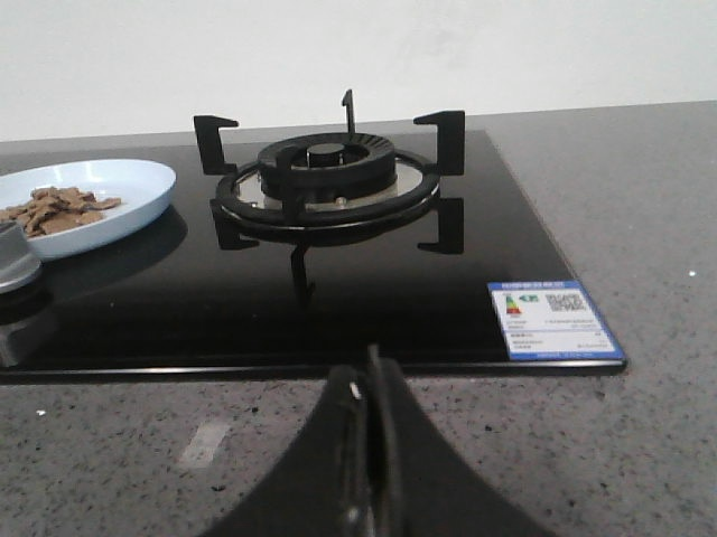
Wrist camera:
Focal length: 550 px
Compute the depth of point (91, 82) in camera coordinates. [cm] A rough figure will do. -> 71
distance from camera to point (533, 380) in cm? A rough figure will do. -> 23
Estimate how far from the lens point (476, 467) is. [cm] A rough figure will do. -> 19
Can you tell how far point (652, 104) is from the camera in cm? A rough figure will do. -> 68
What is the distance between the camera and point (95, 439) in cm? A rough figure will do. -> 22
